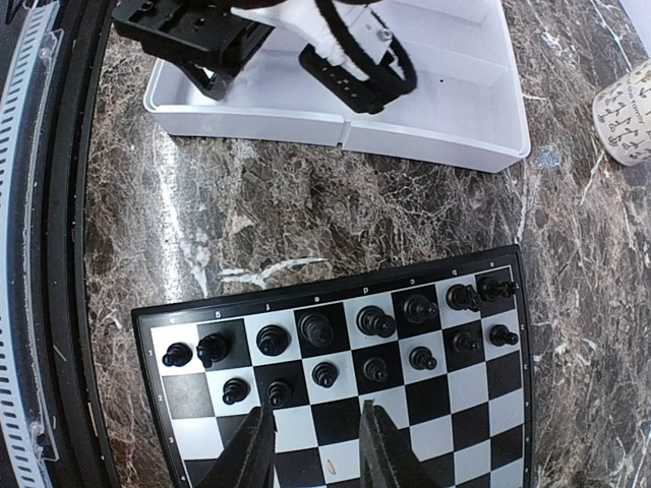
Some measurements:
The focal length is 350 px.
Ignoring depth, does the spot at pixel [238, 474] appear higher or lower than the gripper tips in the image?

lower

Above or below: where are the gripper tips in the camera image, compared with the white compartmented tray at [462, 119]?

below

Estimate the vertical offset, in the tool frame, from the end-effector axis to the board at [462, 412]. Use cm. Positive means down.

11.2

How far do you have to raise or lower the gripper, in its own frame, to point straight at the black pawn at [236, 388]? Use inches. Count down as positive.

3.2

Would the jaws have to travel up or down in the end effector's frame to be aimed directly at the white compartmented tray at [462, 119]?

up

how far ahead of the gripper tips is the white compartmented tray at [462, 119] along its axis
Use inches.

8.3

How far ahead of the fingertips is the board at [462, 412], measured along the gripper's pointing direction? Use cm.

8.0

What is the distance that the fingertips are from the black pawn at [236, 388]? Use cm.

12.4

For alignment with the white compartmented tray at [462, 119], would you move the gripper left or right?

right

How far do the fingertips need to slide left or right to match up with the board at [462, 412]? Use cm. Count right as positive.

10.3

